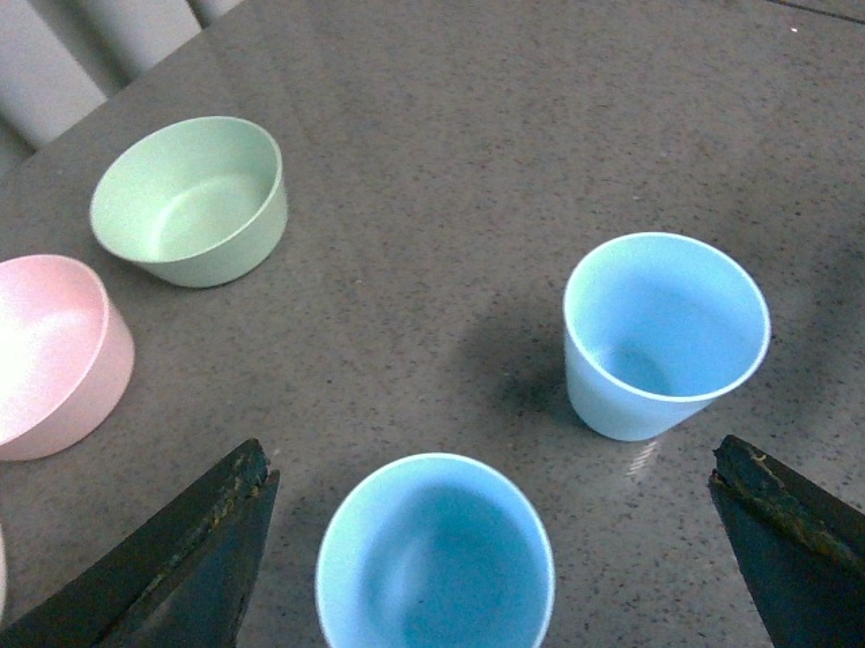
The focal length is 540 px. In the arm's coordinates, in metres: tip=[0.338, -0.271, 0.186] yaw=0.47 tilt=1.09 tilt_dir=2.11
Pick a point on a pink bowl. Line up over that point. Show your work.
Pink bowl: pixel (68, 351)
Going straight down, the gripper lands at: (489, 572)
Gap right in the picture: about -0.246 m
Gap up in the picture: about 0.121 m
Picture right, in the arm's axes = (cos(yaw), sin(yaw)) = (cos(0.47), sin(0.47)) = (0.892, 0.453)
Picture up, in the arm's axes = (-sin(yaw), cos(yaw)) = (-0.453, 0.892)
Move = gap right * picture right + gap up * picture up = -0.246 * (0.892, 0.453) + 0.121 * (-0.453, 0.892) = (-0.274, -0.004) m
Target = tip + move = (0.338, -0.271) + (-0.274, -0.004) = (0.064, -0.275) m
Distance to move = sqrt((-0.274)^2 + (-0.004)^2) = 0.274 m
Lined up before moving (within 0.02 m)? 0.274 >= 0.02, so no
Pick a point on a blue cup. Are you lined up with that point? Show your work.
Blue cup: pixel (437, 554)
Going straight down, the gripper lands at: (489, 572)
Gap right in the picture: about -0.022 m
Gap up in the picture: about 0.008 m
Picture right, in the arm's axes = (cos(yaw), sin(yaw)) = (cos(0.47), sin(0.47)) = (0.892, 0.453)
Picture up, in the arm's axes = (-sin(yaw), cos(yaw)) = (-0.453, 0.892)
Move = gap right * picture right + gap up * picture up = -0.022 * (0.892, 0.453) + 0.008 * (-0.453, 0.892) = (-0.023, -0.003) m
Target = tip + move = (0.338, -0.271) + (-0.023, -0.003) = (0.315, -0.274) m
Distance to move = sqrt((-0.023)^2 + (-0.003)^2) = 0.023 m
Lined up (within 0.02 m)? 0.023 >= 0.02, so no
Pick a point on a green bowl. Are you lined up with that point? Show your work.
Green bowl: pixel (191, 205)
Going straight down, the gripper lands at: (489, 572)
Gap right in the picture: about -0.192 m
Gap up in the picture: about 0.230 m
Picture right, in the arm's axes = (cos(yaw), sin(yaw)) = (cos(0.47), sin(0.47)) = (0.892, 0.453)
Picture up, in the arm's axes = (-sin(yaw), cos(yaw)) = (-0.453, 0.892)
Move = gap right * picture right + gap up * picture up = -0.192 * (0.892, 0.453) + 0.230 * (-0.453, 0.892) = (-0.275, 0.118) m
Target = tip + move = (0.338, -0.271) + (-0.275, 0.118) = (0.063, -0.153) m
Distance to move = sqrt((-0.275)^2 + 0.118^2) = 0.299 m
Lined up (within 0.02 m)? 0.299 >= 0.02, so no
